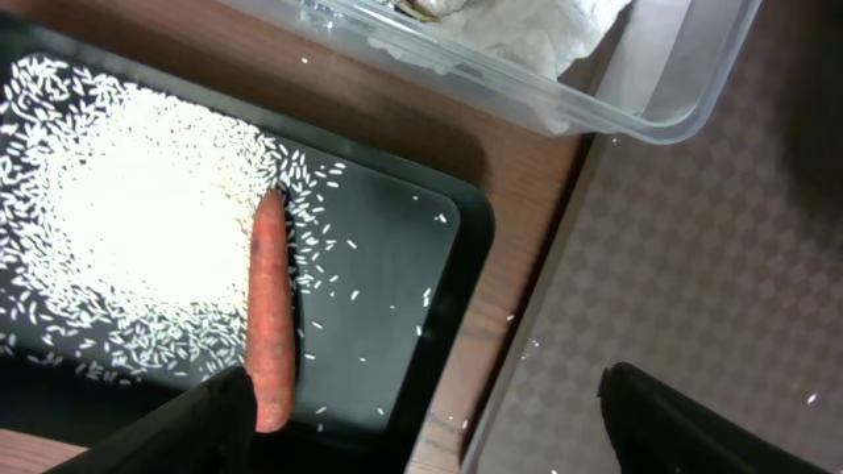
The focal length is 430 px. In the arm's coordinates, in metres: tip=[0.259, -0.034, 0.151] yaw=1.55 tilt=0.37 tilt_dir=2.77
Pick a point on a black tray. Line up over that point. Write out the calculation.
Black tray: at (394, 263)
Going straight down, the gripper lands at: (387, 265)
Error right in the picture ≈ 0.004 m
Error up in the picture ≈ 0.001 m
Picture right, in the arm's axes = (cos(yaw), sin(yaw)) = (cos(1.55), sin(1.55)) = (0.021, 1.000)
Picture up, in the arm's axes = (-sin(yaw), cos(yaw)) = (-1.000, 0.021)
Move = error right * picture right + error up * picture up = 0.004 * (0.021, 1.000) + 0.001 * (-1.000, 0.021) = (-0.001, 0.004) m
New position = tip + move = (0.259, -0.034) + (-0.001, 0.004) = (0.258, -0.030) m
Distance to move = sqrt((-0.001)^2 + 0.004^2) = 0.004 m
Lined up before the move (within 0.02 m)? 0.004 < 0.02, so yes
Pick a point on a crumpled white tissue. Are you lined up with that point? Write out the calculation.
Crumpled white tissue: at (528, 26)
Going straight down, the gripper lands at: (387, 265)
Error right in the picture ≈ 0.068 m
Error up in the picture ≈ 0.126 m
Picture right, in the arm's axes = (cos(yaw), sin(yaw)) = (cos(1.55), sin(1.55)) = (0.021, 1.000)
Picture up, in the arm's axes = (-sin(yaw), cos(yaw)) = (-1.000, 0.021)
Move = error right * picture right + error up * picture up = 0.068 * (0.021, 1.000) + 0.126 * (-1.000, 0.021) = (-0.125, 0.071) m
New position = tip + move = (0.259, -0.034) + (-0.125, 0.071) = (0.134, 0.037) m
Distance to move = sqrt((-0.125)^2 + 0.071^2) = 0.144 m
Lined up (within 0.02 m)? 0.144 >= 0.02, so no
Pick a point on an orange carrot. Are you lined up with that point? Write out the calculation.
Orange carrot: at (270, 310)
Going straight down, the gripper lands at: (387, 265)
Error right in the picture ≈ -0.064 m
Error up in the picture ≈ -0.019 m
Picture right, in the arm's axes = (cos(yaw), sin(yaw)) = (cos(1.55), sin(1.55)) = (0.021, 1.000)
Picture up, in the arm's axes = (-sin(yaw), cos(yaw)) = (-1.000, 0.021)
Move = error right * picture right + error up * picture up = -0.064 * (0.021, 1.000) + (-0.019) * (-1.000, 0.021) = (0.018, -0.064) m
New position = tip + move = (0.259, -0.034) + (0.018, -0.064) = (0.277, -0.098) m
Distance to move = sqrt(0.018^2 + (-0.064)^2) = 0.066 m
Lined up (within 0.02 m)? 0.066 >= 0.02, so no
